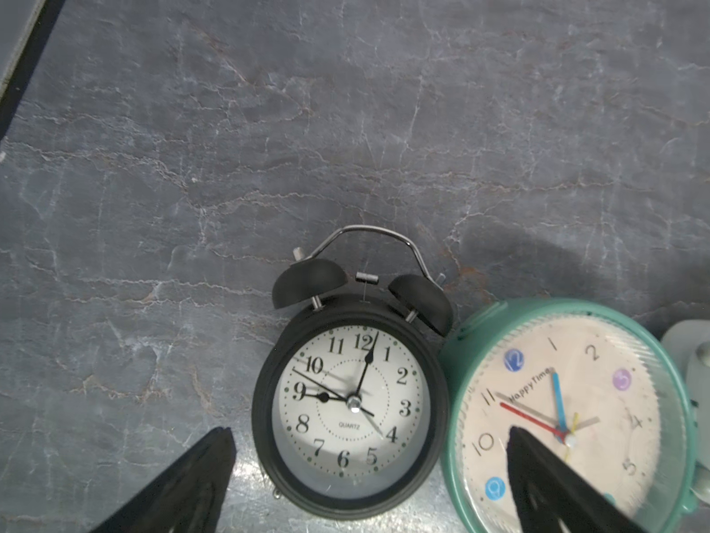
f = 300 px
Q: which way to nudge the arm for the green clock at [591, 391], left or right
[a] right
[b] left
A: [a] right
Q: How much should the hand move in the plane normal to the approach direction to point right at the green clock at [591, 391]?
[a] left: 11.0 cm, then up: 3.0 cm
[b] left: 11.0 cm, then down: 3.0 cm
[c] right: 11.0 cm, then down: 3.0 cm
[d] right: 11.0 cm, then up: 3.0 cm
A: [c] right: 11.0 cm, then down: 3.0 cm
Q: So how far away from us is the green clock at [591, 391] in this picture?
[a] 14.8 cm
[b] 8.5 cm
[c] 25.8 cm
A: [a] 14.8 cm
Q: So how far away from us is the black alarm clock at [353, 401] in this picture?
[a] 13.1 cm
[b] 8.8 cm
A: [a] 13.1 cm
